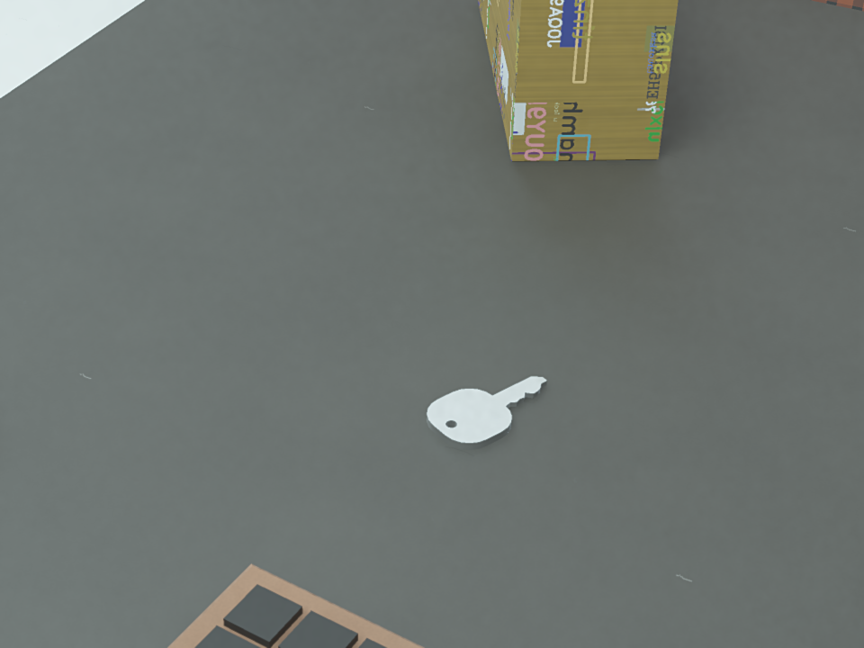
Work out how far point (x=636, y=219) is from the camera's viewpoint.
65.2 cm.
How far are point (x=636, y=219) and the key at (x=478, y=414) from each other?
14.9 cm.
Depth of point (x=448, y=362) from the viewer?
57.1 cm.
